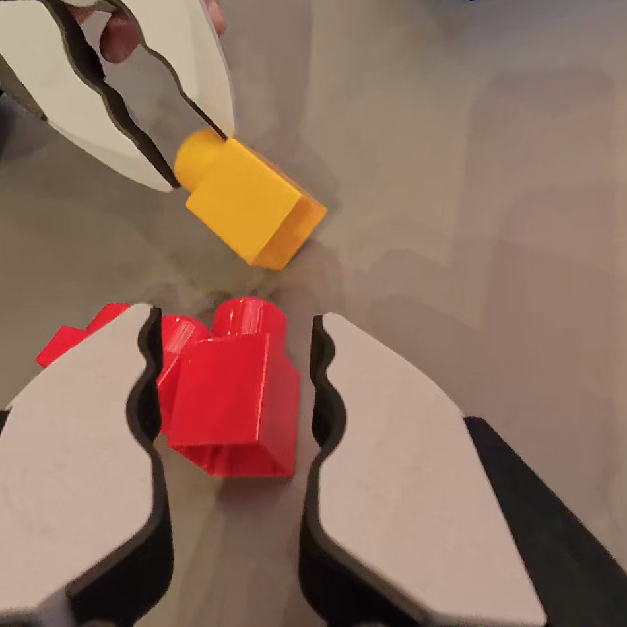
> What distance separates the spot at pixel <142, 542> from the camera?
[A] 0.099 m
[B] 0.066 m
B
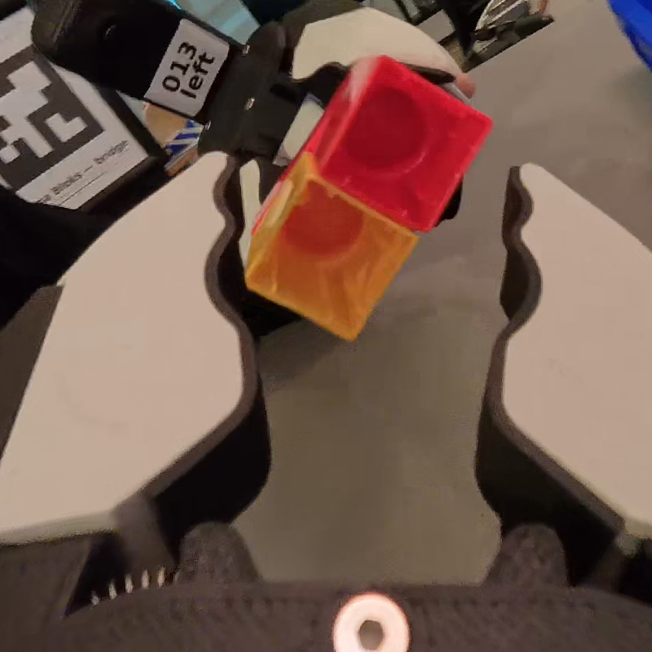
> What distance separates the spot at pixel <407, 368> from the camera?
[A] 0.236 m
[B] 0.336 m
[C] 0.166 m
B
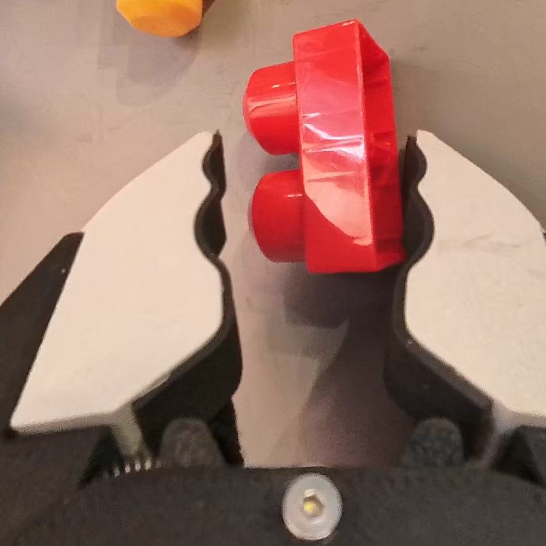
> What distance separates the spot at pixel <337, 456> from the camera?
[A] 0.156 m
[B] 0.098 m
A
